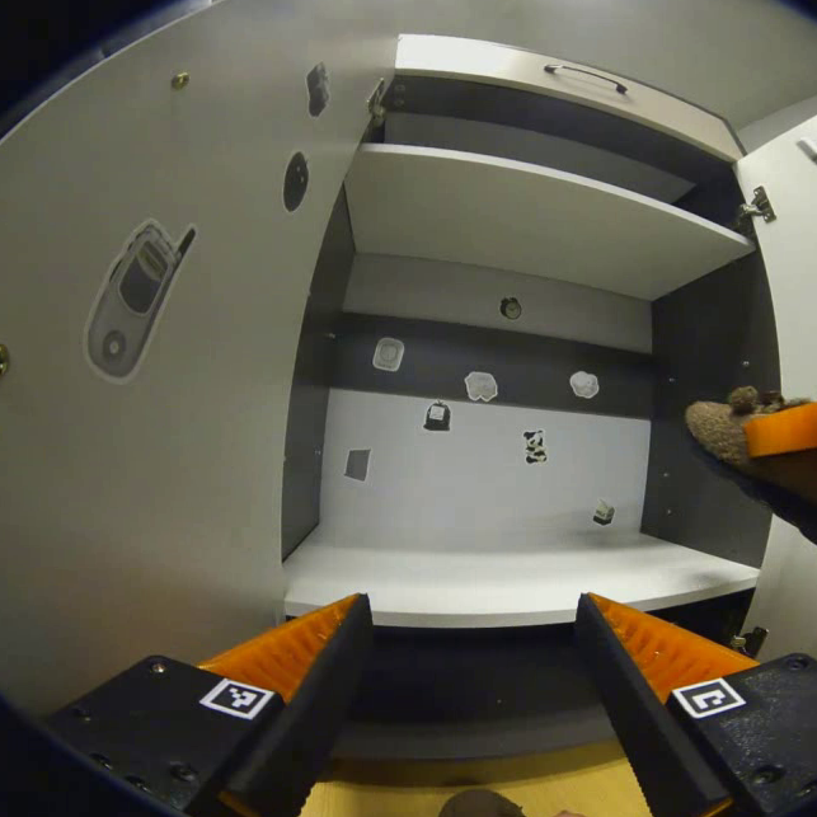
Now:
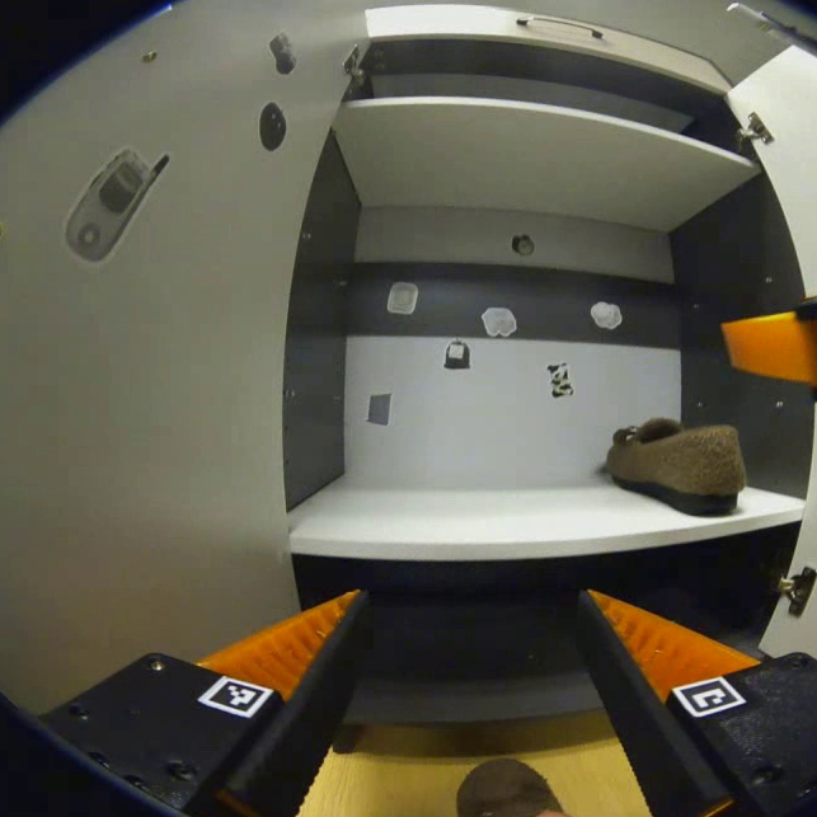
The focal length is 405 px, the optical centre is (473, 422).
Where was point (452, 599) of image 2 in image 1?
[418, 648]
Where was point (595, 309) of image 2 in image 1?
[574, 378]
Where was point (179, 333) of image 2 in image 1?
[201, 428]
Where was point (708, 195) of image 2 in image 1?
[698, 268]
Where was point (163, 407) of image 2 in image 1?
[187, 506]
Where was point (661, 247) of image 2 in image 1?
[643, 316]
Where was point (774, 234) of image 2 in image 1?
[758, 316]
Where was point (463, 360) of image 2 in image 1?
[443, 421]
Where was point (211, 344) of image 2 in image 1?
[227, 433]
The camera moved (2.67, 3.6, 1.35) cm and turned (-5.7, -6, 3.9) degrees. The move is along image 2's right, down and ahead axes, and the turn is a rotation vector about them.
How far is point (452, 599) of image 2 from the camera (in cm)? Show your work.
In image 1: (418, 648)
Lens distortion: too large to triangulate
Depth ≈ 49.1 cm
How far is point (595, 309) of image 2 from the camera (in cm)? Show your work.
In image 1: (574, 378)
Lens distortion: too large to triangulate
Depth ≈ 53.1 cm
